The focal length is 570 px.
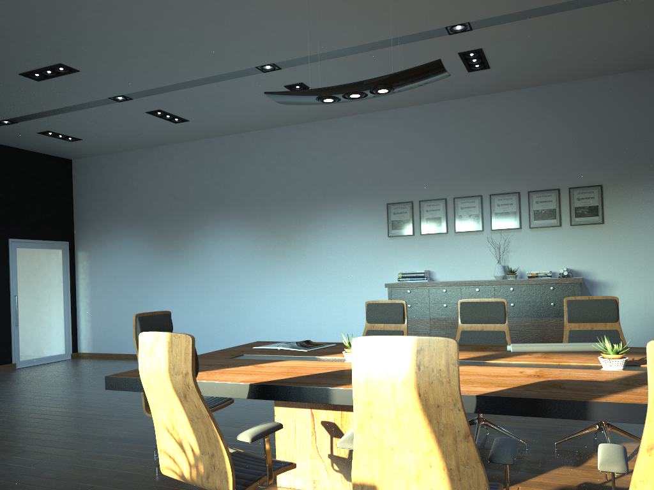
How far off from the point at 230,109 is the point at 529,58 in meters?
3.91

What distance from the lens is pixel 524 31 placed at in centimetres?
561

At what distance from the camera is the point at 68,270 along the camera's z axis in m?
10.4

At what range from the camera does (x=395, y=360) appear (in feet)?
6.73

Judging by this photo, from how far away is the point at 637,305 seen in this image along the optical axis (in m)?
6.86

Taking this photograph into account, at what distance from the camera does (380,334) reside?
4974 mm

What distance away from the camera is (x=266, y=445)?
8.47 ft

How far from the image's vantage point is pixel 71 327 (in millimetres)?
10428

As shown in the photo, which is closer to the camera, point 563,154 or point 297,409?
point 297,409

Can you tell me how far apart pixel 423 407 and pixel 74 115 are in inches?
294

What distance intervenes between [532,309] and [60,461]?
5.12 m

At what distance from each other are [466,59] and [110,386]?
203 inches

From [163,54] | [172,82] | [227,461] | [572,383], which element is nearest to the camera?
[227,461]

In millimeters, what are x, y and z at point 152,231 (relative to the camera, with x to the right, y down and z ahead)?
(-3027, -694, 9842)

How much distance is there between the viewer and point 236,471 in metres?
2.76

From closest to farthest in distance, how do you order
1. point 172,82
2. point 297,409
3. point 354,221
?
point 297,409, point 172,82, point 354,221

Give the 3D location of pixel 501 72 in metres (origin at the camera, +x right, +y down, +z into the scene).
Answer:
(2.08, -2.37, 6.75)

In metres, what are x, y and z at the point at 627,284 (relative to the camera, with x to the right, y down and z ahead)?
(3.67, 0.16, 6.90)

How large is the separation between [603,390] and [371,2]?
12.5 ft

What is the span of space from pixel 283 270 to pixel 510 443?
681cm

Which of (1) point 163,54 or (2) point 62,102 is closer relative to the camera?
(1) point 163,54

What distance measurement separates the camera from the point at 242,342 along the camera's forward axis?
359 inches
